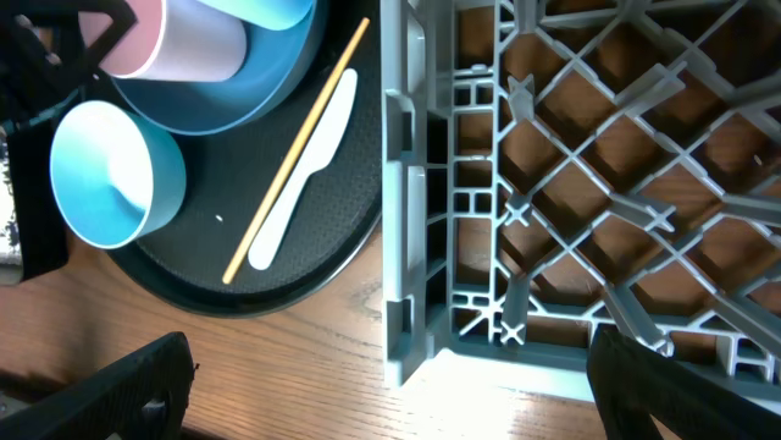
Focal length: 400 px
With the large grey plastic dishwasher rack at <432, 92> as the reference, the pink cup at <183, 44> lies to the left in the picture.
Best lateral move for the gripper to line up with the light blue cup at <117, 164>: left.
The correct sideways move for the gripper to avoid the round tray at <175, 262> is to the right.
